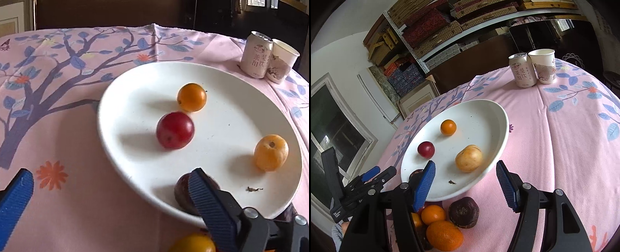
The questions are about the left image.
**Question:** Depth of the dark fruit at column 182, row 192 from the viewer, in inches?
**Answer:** 6.0 in

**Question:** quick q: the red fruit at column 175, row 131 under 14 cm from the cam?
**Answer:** no

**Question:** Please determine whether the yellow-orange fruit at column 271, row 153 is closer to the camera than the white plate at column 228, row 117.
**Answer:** yes

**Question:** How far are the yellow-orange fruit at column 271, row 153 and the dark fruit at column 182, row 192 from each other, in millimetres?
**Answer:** 114 mm

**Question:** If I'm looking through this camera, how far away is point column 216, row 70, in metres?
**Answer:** 0.313 m

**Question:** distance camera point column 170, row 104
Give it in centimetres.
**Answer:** 27.1 cm

